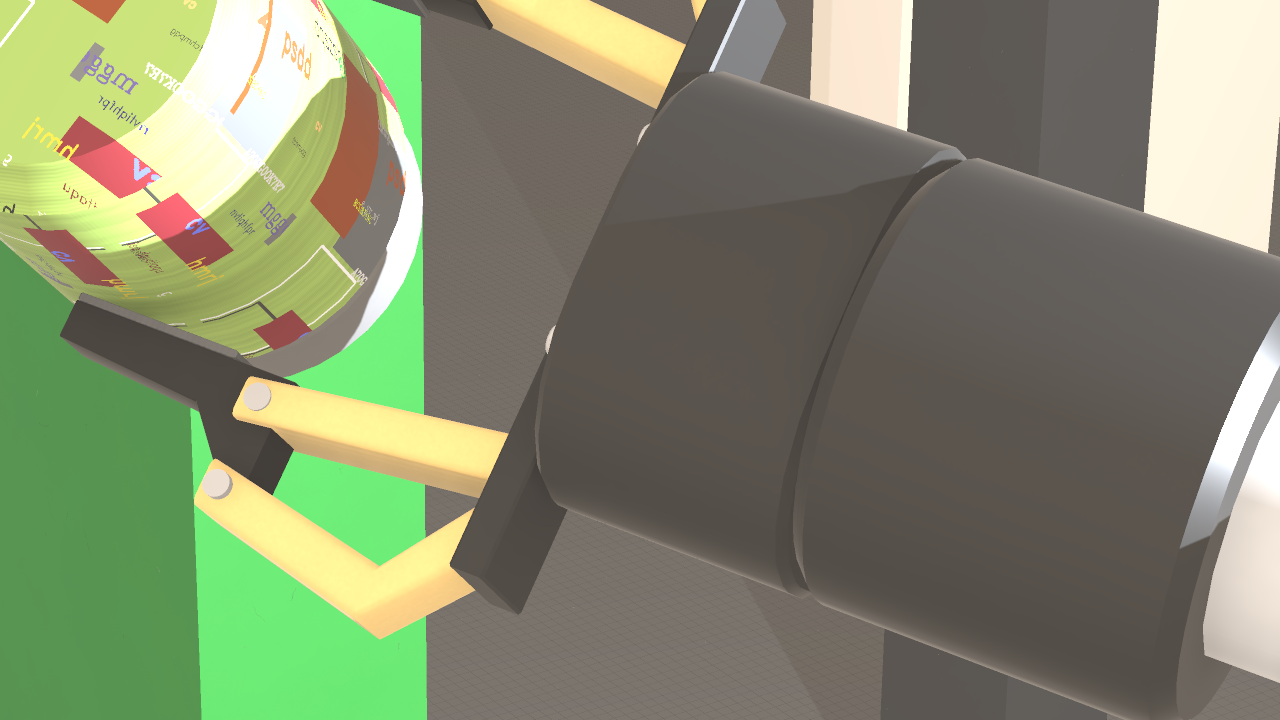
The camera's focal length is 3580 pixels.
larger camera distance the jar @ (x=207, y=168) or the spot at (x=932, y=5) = The spot at (x=932, y=5).
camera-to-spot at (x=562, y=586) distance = 3279 mm.
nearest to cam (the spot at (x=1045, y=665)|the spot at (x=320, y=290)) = The spot at (x=1045, y=665).
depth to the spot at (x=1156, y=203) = 3909 mm.
